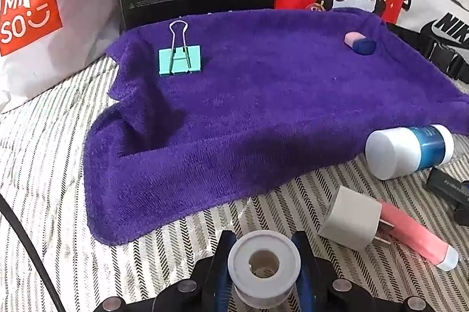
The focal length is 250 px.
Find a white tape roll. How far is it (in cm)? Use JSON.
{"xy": [263, 260], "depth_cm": 9.8}
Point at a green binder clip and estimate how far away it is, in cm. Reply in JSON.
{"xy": [177, 60], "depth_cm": 21.4}
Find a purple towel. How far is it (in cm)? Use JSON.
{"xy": [281, 102], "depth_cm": 20.5}
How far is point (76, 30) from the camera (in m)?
0.187
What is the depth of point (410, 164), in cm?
15.0
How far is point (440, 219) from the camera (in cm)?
15.6
